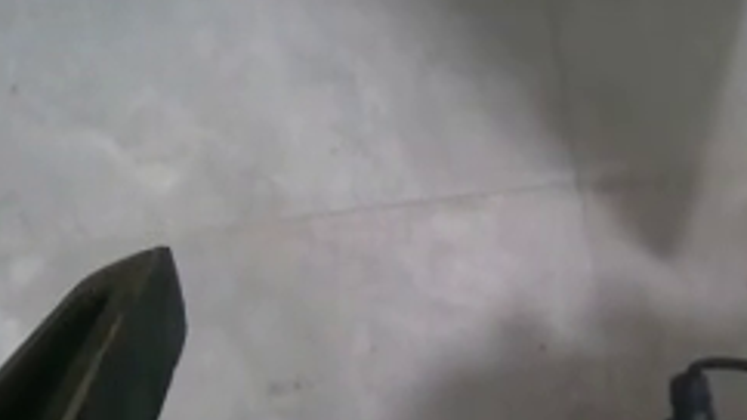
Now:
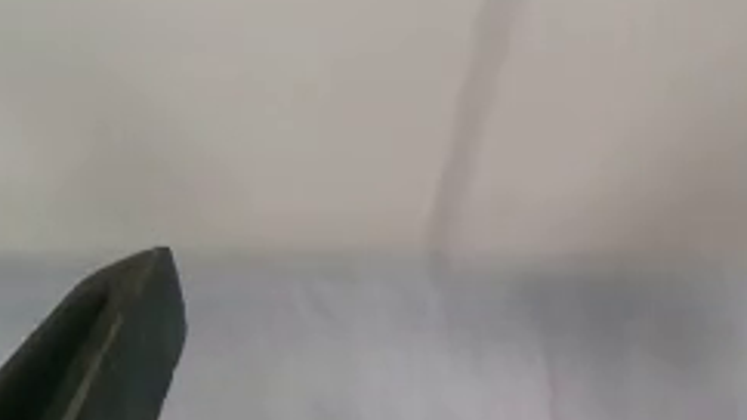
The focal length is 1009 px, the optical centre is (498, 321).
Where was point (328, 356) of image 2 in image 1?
[302, 7]
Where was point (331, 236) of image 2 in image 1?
out of view
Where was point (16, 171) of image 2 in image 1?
out of view
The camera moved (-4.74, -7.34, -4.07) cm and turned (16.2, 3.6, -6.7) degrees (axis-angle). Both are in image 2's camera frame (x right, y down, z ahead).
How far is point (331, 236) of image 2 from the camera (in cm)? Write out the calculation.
In image 1: out of view, so can't triangulate
Depth by eye ≈ 79.4 cm
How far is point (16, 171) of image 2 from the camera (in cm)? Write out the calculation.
In image 1: out of view, so can't triangulate
Depth by eye ≈ 66.9 cm
